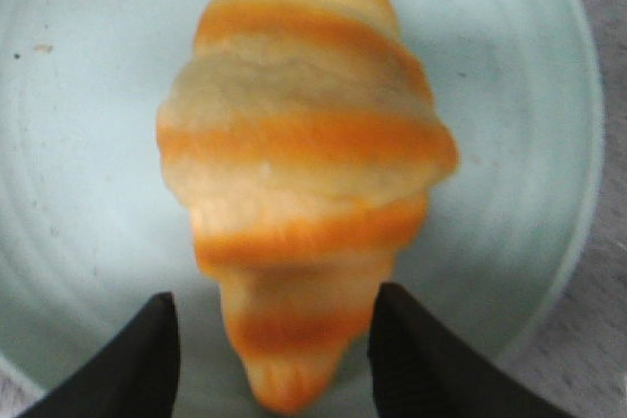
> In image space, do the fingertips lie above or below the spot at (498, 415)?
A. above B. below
A
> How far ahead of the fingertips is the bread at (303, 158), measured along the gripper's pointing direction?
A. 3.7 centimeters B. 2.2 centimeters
B
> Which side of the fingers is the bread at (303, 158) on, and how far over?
0.5 centimeters right
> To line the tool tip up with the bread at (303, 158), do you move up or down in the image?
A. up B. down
A
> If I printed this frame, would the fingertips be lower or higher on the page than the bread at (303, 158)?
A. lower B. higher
A
